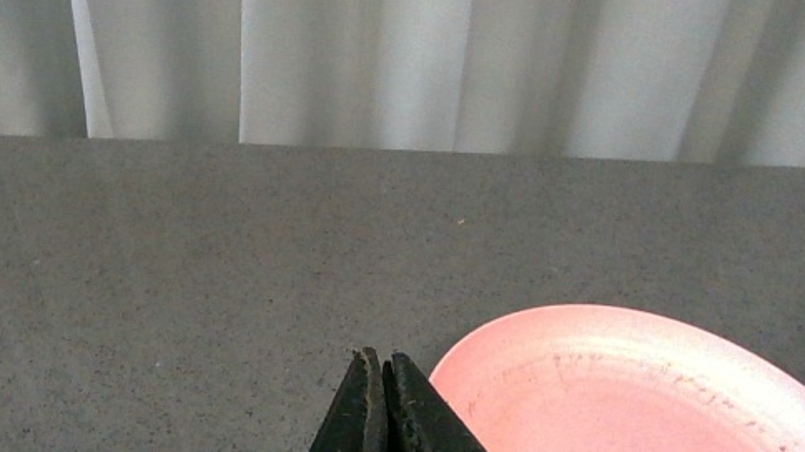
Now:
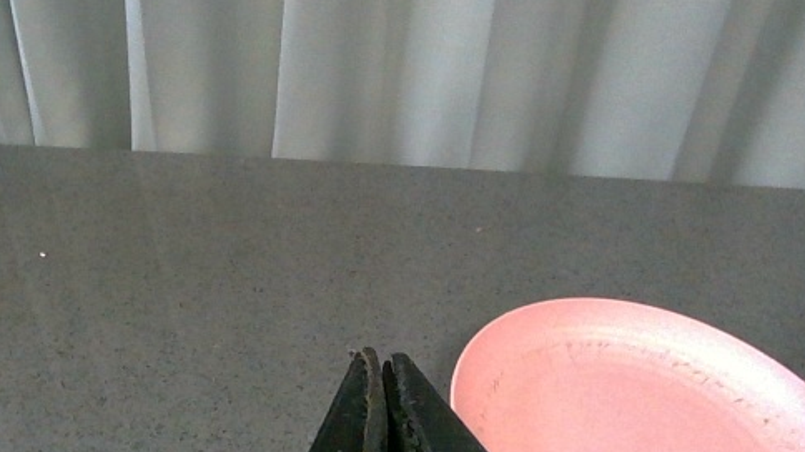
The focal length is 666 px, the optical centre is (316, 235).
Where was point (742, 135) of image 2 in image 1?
[753, 111]
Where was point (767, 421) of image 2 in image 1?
[783, 449]
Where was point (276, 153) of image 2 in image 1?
[244, 137]
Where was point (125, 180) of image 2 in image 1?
[77, 171]
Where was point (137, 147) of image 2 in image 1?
[92, 133]
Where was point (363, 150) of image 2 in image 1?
[338, 133]
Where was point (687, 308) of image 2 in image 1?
[692, 310]
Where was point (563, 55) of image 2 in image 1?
[554, 25]
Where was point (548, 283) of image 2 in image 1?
[535, 283]
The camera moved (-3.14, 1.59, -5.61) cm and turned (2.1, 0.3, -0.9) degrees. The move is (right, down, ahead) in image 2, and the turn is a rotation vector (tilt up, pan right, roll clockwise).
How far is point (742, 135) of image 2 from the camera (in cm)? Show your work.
Same point in image 1: (753, 111)
Lens distortion: small
Corrected for the turn = (753, 111) rotated by (-2.1, -0.3, 0.9) degrees = (747, 143)
Disparity in y = 143 − 135 = 8 px, too small to triangulate
Depth by eye ≈ 67.9 cm
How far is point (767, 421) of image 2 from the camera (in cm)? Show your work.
Same point in image 1: (783, 449)
Lens distortion: small
Corrected for the turn = (783, 449) rotated by (-2.1, -0.3, 0.9) degrees = (780, 483)
Disparity in y = 483 − 421 = 62 px
Pixels from centre = 483 − 235 = 248 px
Depth = (focal length × move down − pixels from centre × move ahead) / disparity = (666 × 1.59 − 248 × (-5.61)) / 62 = (1058.94 − (-1391.28)) / 62 = 2450.22 / 62 = 39.5 cm
